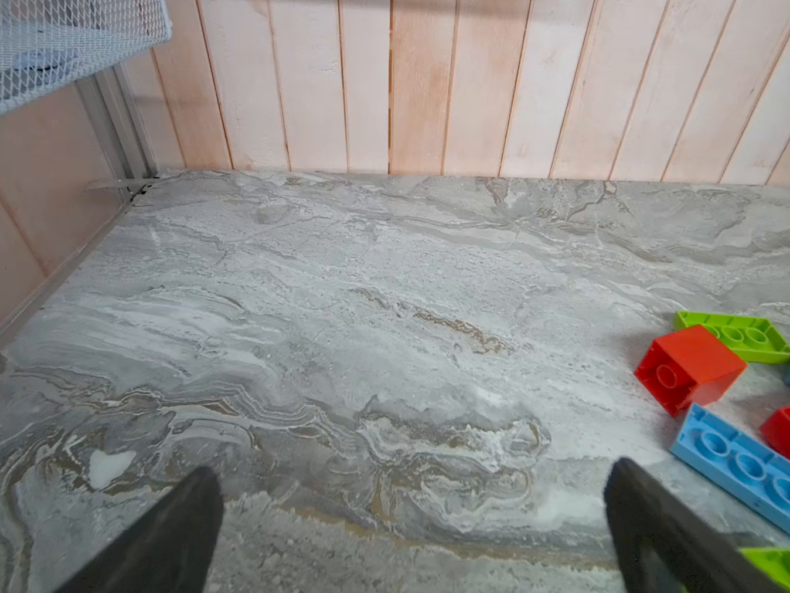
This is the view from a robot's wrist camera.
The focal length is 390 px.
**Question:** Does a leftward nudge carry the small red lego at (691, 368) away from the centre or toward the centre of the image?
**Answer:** Toward the centre.

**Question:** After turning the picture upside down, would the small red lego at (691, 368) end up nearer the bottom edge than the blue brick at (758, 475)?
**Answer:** Yes.

